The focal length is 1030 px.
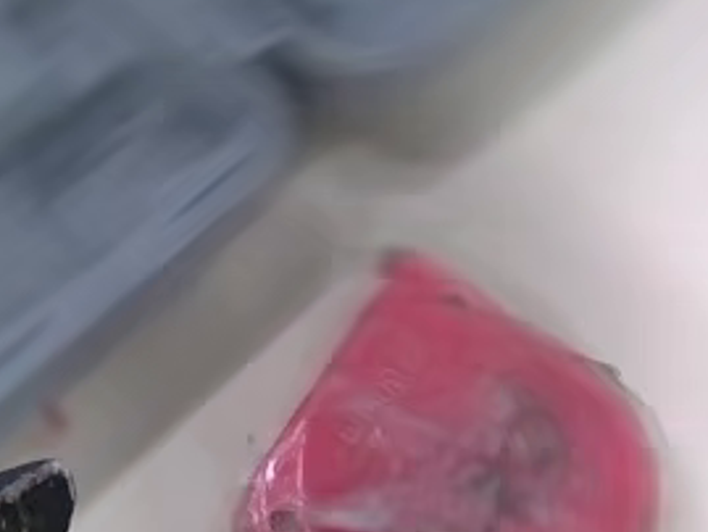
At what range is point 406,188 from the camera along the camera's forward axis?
19.2 centimetres

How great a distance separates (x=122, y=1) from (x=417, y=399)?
0.088 meters

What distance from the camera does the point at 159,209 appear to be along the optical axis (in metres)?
0.169

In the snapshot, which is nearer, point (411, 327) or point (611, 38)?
point (411, 327)

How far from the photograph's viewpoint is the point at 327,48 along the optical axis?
188mm

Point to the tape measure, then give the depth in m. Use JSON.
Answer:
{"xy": [461, 470], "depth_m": 0.156}

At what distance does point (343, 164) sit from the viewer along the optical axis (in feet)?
0.630

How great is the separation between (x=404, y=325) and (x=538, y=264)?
3.2 centimetres

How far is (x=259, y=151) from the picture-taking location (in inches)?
6.85

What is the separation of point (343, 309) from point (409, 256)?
0.016 metres

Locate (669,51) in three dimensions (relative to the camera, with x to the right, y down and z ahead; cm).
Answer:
(6.3, -4.2, 21.4)

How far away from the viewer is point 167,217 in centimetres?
16.8

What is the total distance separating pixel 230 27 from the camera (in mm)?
189

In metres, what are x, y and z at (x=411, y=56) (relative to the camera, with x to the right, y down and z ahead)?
(0.010, -0.036, 0.188)

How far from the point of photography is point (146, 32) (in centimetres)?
18.7

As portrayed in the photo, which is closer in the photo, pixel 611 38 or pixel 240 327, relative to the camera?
pixel 240 327
